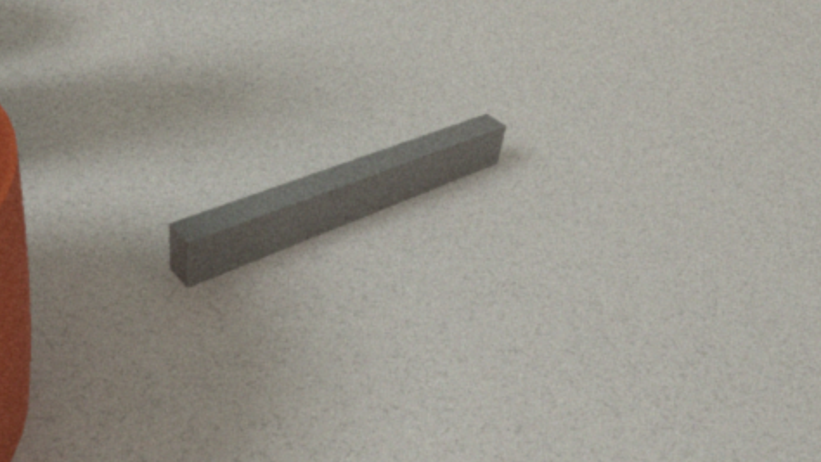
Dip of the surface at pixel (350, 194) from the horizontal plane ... 89°
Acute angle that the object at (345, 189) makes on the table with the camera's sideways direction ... 42°
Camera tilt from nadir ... 53°
